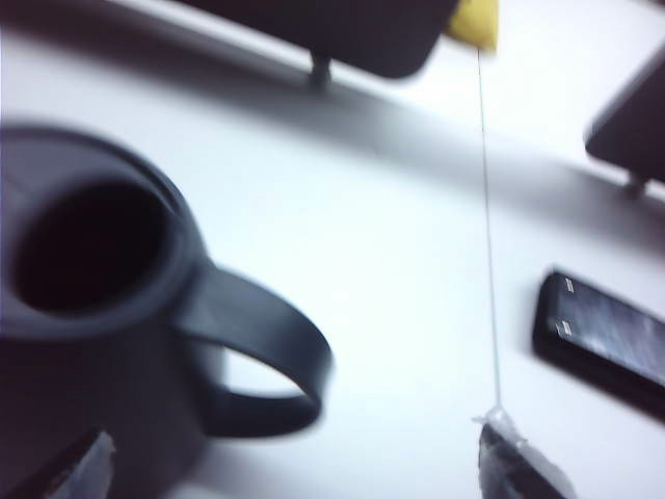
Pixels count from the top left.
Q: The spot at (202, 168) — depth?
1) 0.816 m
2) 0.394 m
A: 2
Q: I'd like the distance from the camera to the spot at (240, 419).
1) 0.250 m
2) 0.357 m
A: 1
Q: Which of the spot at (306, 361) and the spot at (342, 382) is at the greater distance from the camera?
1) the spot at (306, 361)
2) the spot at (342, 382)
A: 2
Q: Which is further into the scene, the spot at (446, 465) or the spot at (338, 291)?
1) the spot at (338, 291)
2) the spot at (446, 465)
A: 1
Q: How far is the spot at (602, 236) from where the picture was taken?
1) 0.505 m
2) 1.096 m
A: 1
